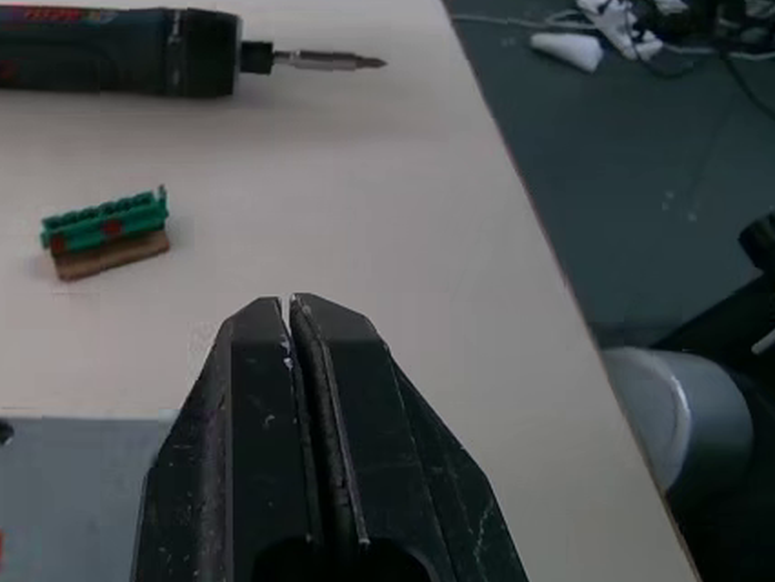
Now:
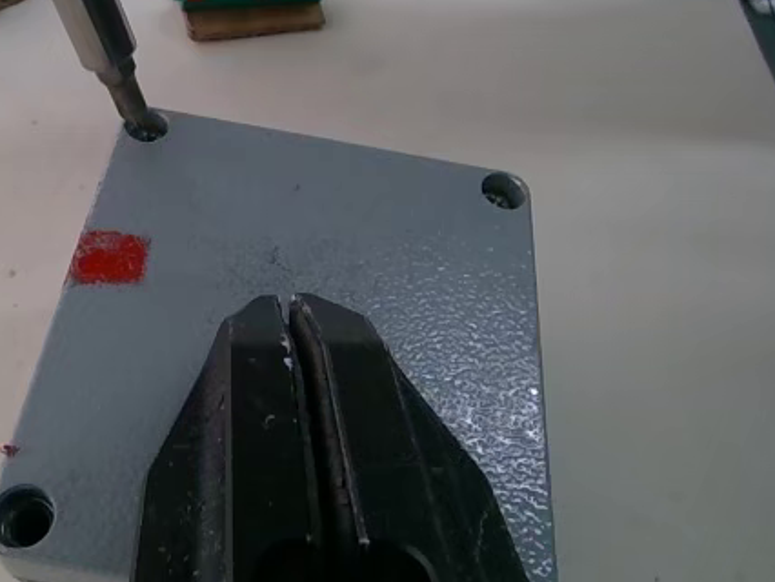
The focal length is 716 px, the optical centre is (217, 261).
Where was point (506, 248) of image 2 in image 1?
hidden
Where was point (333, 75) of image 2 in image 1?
[180, 292]
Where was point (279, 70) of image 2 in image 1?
[135, 295]
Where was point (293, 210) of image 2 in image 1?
[107, 486]
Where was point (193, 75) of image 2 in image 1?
[65, 313]
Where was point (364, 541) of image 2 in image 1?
on the gripper
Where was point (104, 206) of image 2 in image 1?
out of view
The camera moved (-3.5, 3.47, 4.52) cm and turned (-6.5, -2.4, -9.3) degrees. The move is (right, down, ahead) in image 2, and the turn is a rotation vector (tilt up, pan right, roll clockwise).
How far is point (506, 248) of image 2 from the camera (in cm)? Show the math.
Same point in image 1: hidden, so can't triangulate
Depth by eye ≈ 11.3 cm
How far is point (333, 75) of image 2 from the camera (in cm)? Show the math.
Same point in image 1: (180, 292)
Lens distortion: small
With the camera's turn undone = (180, 292) rotated by (6.5, 2.4, 9.3) degrees = (212, 207)
Disparity in y = 207 − 75 = 132 px
Pixels from centre = 207 − 261 = -54 px
Depth = (focal length × move down − pixels from centre × move ahead) / disparity = (716 × 3.47 − (-54) × 4.52) / 132 = (2484.52 − (-244.08)) / 132 = 2728.6 / 132 = 20.7 cm
